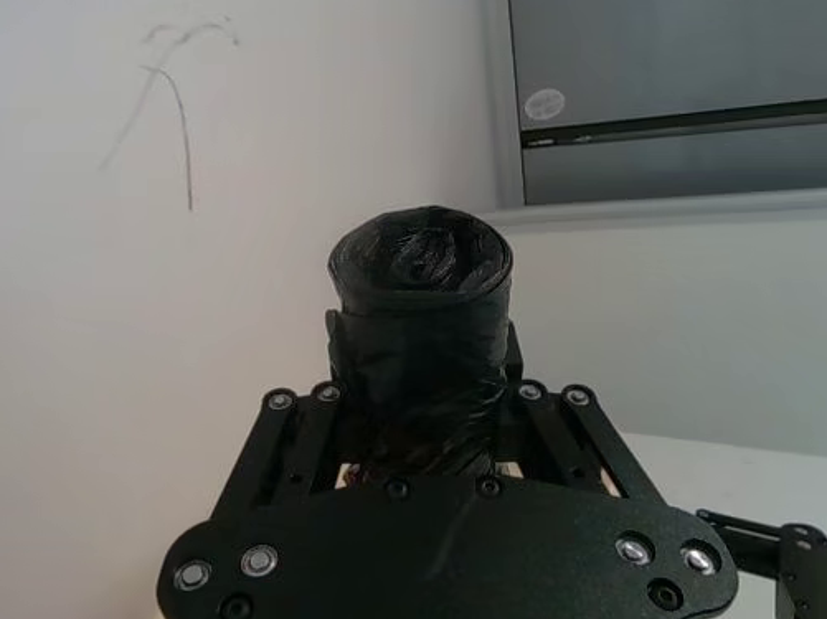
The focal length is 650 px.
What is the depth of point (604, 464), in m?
0.144
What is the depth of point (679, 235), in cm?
80.7
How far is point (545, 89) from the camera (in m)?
1.100
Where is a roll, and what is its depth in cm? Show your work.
Pixel: (421, 329)
Edge pixels: (330, 341), (507, 341)
Apparent size = 507 - 330 = 177 px
True size ≈ 4.2 cm
Depth = focal length × true size / apparent size = 650 × 4.2 / 177 = 15.4 cm
